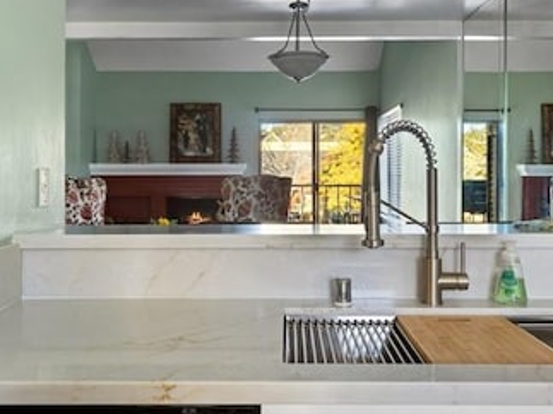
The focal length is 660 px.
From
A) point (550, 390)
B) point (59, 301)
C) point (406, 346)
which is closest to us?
point (550, 390)

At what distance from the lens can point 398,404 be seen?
103 centimetres

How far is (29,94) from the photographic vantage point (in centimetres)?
167

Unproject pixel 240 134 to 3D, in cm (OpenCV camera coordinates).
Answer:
(-44, -90, 800)

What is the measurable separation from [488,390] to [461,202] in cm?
358

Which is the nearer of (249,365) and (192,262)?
(249,365)

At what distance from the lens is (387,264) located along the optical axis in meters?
1.62

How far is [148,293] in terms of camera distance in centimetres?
163

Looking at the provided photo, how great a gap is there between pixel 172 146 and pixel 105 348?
6.85 m

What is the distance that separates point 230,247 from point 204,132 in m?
6.45

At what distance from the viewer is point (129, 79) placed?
7.87 m

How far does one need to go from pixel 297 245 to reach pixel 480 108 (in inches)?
120

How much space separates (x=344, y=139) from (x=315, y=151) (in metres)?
0.40

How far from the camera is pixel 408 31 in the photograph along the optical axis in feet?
17.2

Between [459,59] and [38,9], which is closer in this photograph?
[38,9]

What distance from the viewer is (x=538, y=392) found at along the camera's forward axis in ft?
3.36

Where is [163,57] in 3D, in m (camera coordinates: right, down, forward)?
(-1.34, -1.79, 7.74)

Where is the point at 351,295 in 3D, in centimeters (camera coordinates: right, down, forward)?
(18, 21, 160)

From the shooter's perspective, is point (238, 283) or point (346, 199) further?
point (346, 199)

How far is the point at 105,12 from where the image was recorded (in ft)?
16.3

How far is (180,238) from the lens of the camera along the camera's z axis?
162cm

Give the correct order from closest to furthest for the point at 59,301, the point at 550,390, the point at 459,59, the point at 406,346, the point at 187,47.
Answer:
the point at 550,390
the point at 406,346
the point at 59,301
the point at 459,59
the point at 187,47

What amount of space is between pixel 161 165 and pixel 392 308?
21.4 feet
